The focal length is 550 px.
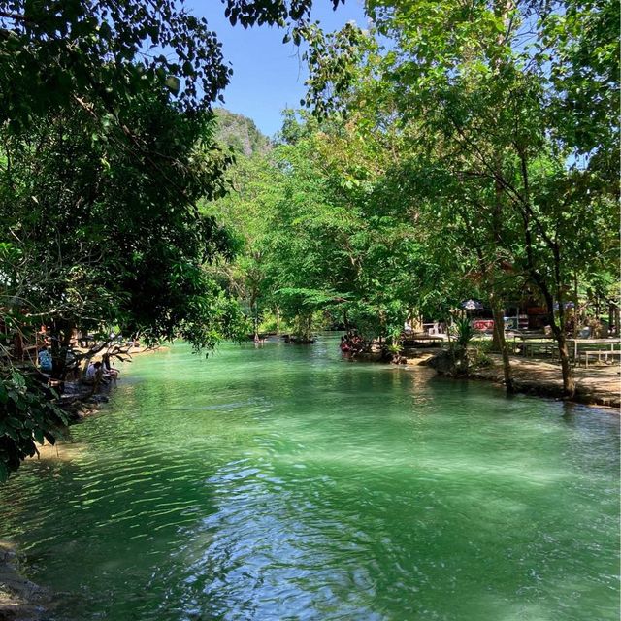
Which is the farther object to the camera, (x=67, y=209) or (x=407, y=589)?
(x=67, y=209)

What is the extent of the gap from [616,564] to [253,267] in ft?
123

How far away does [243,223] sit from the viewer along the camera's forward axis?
141ft

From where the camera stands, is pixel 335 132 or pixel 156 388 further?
pixel 335 132

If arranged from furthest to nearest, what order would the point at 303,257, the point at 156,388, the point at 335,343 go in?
the point at 335,343
the point at 303,257
the point at 156,388

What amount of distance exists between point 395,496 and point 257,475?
2338 mm

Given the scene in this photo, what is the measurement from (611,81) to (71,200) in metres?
8.92

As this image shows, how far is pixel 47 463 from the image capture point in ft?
31.8

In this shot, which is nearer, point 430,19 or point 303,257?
point 430,19

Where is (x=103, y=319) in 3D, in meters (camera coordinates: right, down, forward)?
(-3.25, 0.14, 8.60)

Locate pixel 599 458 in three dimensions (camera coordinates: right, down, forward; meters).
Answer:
(4.73, 2.42, 8.98)

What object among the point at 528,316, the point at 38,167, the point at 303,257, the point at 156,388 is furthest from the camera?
the point at 528,316

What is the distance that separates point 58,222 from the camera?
8.82m

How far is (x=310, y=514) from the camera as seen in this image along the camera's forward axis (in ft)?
23.0

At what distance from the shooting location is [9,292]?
6211 millimetres

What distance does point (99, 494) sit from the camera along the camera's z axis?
26.2 ft

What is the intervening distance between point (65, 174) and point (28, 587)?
6.28 m

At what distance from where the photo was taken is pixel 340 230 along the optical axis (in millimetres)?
26000

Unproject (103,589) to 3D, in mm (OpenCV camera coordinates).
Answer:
(-1946, 2620, 5152)

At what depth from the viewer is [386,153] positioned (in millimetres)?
21812

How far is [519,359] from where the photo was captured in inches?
810

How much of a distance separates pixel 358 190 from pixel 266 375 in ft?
28.9

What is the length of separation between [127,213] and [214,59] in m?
3.10
